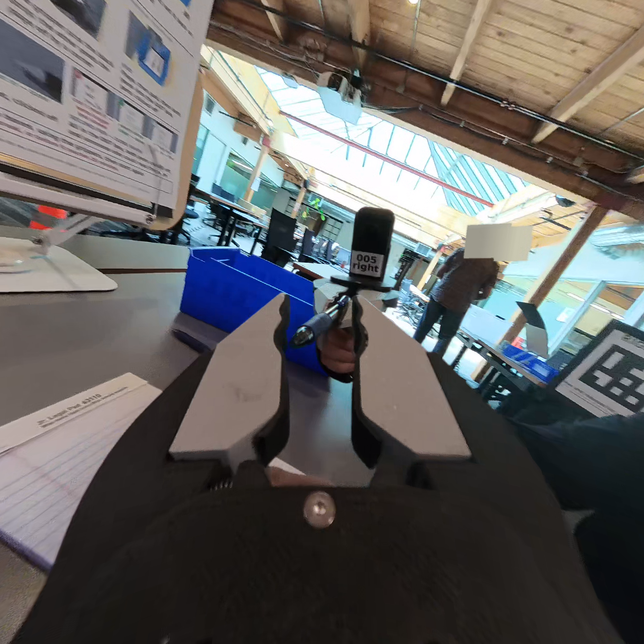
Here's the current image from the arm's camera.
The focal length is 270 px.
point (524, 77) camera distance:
298.2 centimetres
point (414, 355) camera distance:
9.3 centimetres
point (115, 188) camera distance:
32.3 centimetres
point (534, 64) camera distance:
280.3 centimetres
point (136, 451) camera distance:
6.3 centimetres
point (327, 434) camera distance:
31.2 centimetres
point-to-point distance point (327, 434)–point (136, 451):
27.2 centimetres
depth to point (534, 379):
187.3 centimetres
